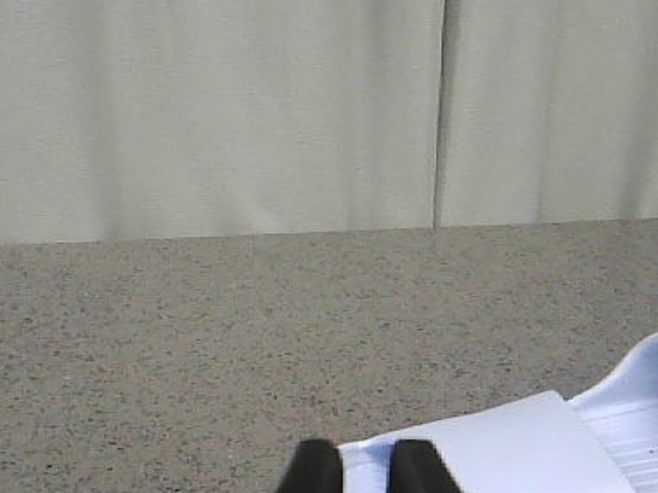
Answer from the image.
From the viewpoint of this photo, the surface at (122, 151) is 61.2 cm away.
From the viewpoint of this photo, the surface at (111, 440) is 41.2 cm away.
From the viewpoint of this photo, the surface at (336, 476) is 9.9 cm away.
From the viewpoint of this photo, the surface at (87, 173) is 61.2 cm away.
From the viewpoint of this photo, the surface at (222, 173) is 63.6 cm away.
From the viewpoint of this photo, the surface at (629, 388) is 37.7 cm away.
